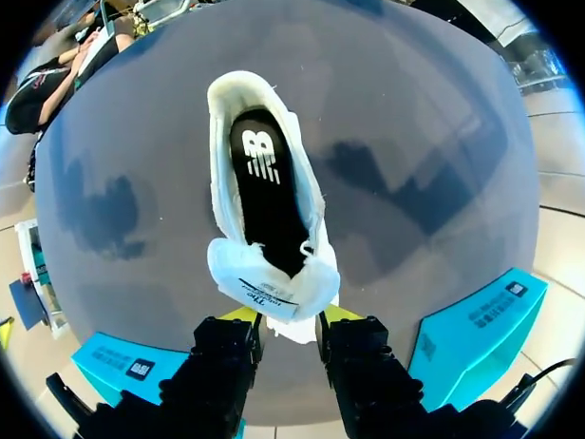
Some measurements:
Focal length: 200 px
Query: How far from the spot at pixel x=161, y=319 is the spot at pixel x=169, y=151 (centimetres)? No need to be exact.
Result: 28 centimeters
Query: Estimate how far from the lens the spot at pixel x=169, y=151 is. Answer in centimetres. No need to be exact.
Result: 23 centimeters
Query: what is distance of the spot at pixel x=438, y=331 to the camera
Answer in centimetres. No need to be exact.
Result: 23 centimeters
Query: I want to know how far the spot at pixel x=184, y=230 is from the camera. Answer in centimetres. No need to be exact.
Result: 24 centimeters
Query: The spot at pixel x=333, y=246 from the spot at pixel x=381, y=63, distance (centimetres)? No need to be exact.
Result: 28 centimeters
